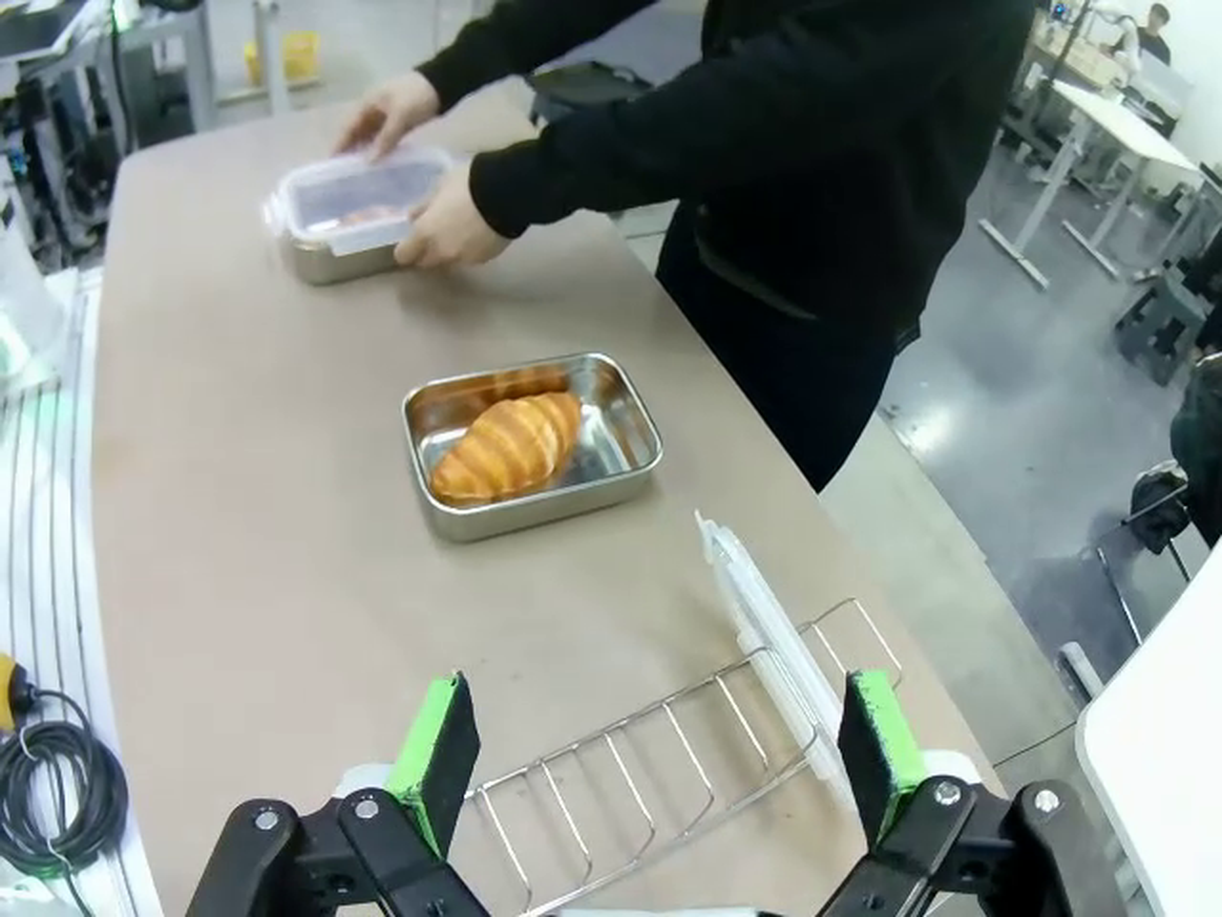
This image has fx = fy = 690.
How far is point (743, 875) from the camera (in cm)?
39.8
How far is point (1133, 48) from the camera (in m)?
2.60
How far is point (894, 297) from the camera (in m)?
0.64
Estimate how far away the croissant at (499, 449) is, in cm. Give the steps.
True size ≈ 12.1 cm
Endpoints: (435, 466), (578, 430)
Apparent size = √((578 - 435)² + (466 - 430)²) = 147 px
Depth = focal length × true size / apparent size = 690 × 12.1 / 147 = 56.8 cm
